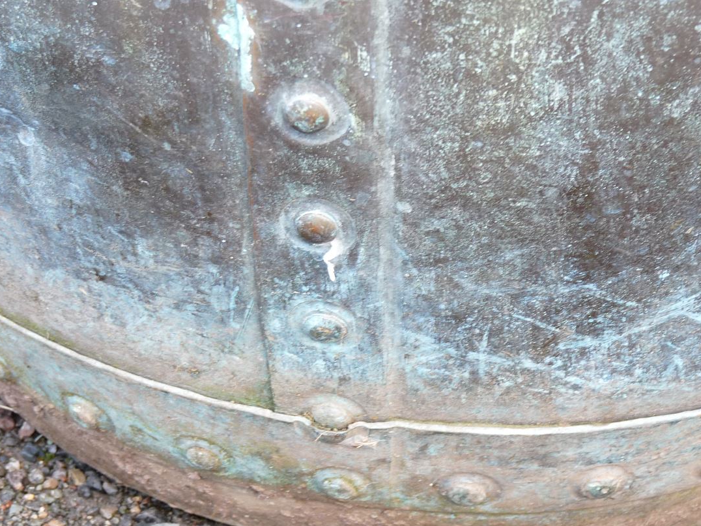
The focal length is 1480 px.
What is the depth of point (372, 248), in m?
0.555
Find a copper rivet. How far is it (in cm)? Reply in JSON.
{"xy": [468, 489], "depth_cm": 63.2}
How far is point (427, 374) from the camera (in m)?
0.591
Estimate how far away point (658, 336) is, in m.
0.580
